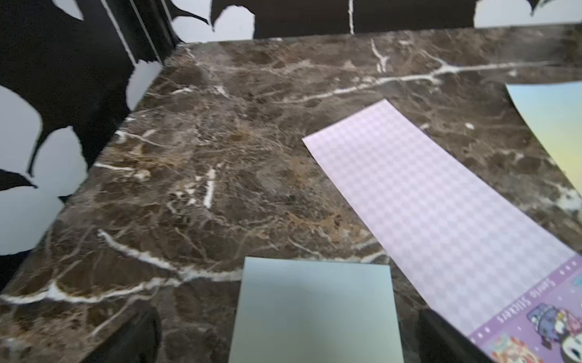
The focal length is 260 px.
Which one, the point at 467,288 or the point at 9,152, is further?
the point at 9,152

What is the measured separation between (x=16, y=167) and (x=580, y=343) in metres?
0.44

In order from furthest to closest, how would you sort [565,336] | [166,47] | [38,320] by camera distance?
[166,47], [38,320], [565,336]

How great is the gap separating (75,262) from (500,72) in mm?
428

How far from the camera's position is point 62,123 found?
28.6 cm

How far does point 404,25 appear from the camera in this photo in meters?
0.39

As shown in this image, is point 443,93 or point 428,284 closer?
point 428,284

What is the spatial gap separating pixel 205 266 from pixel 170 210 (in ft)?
0.20

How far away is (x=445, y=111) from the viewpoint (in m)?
0.26

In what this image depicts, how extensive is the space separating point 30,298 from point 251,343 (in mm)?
166

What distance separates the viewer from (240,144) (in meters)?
0.26

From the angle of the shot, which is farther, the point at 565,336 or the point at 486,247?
the point at 486,247

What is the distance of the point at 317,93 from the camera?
29.3 cm

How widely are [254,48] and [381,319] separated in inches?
13.48

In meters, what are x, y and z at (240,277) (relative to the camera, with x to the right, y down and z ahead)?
(-0.035, 0.061, 0.181)

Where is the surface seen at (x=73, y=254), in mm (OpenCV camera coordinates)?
(-171, 54, 202)

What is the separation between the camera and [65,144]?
0.953 ft

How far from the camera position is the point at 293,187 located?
221mm

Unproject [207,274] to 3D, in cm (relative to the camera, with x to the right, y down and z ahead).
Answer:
(-5.9, 6.0, 18.5)

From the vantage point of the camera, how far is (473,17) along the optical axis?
0.37 meters

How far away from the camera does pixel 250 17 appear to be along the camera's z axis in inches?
15.95

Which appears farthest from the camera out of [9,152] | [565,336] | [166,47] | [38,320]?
[166,47]

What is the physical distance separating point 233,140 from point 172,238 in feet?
0.34
